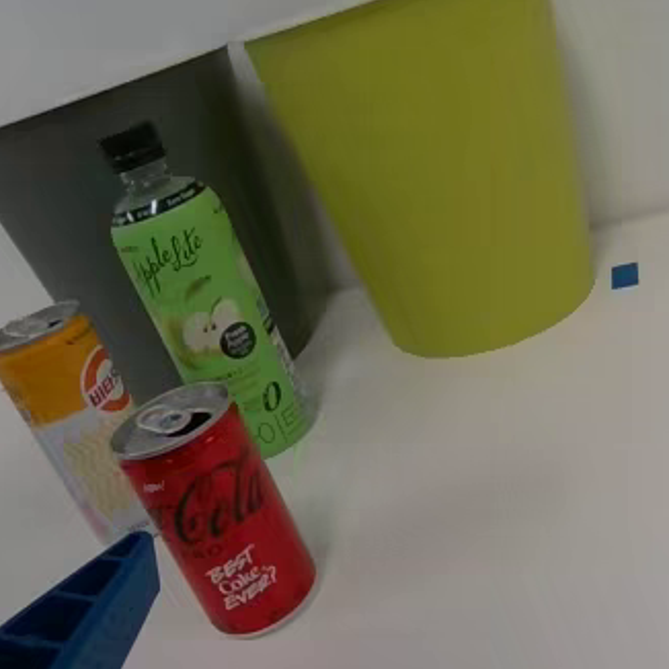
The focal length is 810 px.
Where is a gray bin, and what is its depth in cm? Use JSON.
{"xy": [76, 200], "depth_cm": 48.7}
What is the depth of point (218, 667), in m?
0.345
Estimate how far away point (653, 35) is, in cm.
59.8
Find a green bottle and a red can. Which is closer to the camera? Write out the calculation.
Green bottle: pixel (198, 306), depth ≈ 44.8 cm
Red can: pixel (218, 514), depth ≈ 32.4 cm
Depths: 32.4 < 44.8
Answer: red can
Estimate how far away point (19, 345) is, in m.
0.397
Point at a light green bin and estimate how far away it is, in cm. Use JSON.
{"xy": [440, 156], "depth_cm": 46.8}
